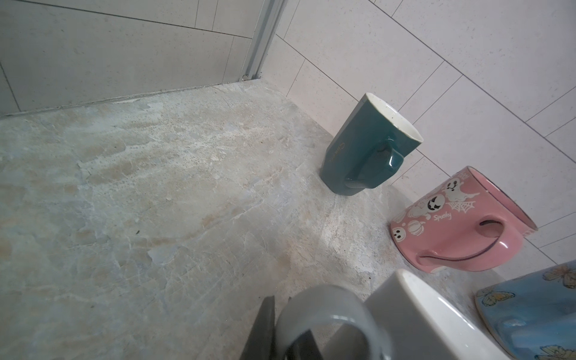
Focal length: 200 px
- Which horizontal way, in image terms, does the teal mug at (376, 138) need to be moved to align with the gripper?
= left
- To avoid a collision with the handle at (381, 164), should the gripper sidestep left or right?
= left
